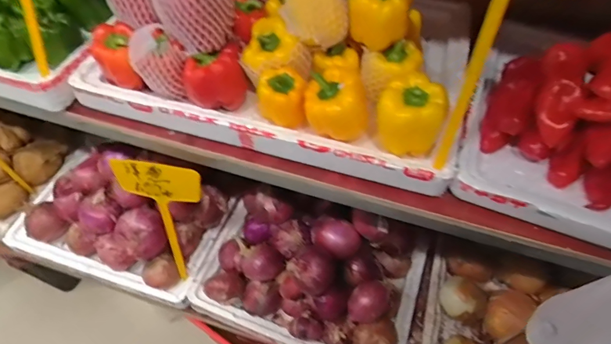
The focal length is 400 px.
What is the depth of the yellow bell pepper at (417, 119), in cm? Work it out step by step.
Endpoints: (412, 72), (412, 156)
Physical span ≈ 11.8 cm
Span in the image = 156 - 72 = 84 px
Depth = focal length * physical span / span in the image = 400 * 11.8 / 84 = 56.2 cm
